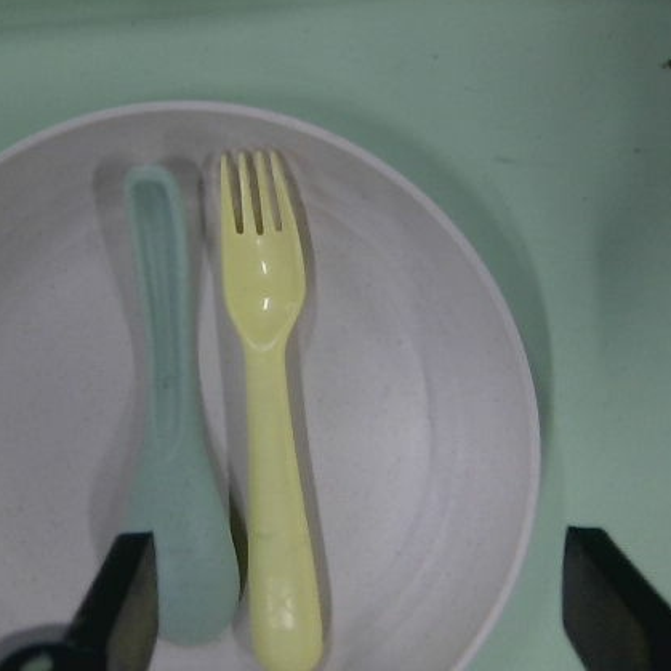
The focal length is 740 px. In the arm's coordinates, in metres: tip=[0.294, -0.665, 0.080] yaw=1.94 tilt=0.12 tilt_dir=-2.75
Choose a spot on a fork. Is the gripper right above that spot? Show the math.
Fork: pixel (271, 431)
Spot straight below the gripper: (342, 476)
Offset right in the image: about -0.022 m
Offset up in the image: about 0.016 m
Image right, in the arm's axes = (cos(yaw), sin(yaw)) = (cos(1.94), sin(1.94)) = (-0.361, 0.933)
Image up, in the arm's axes = (-sin(yaw), cos(yaw)) = (-0.933, -0.361)
Move = offset right * image right + offset up * image up = -0.022 * (-0.361, 0.933) + 0.016 * (-0.933, -0.361) = (-0.007, -0.026) m
Target = tip + move = (0.294, -0.665) + (-0.007, -0.026) = (0.287, -0.691) m
Distance to move = sqrt((-0.007)^2 + (-0.026)^2) = 0.027 m
Lined up (within 0.02 m)? 0.027 >= 0.02, so no
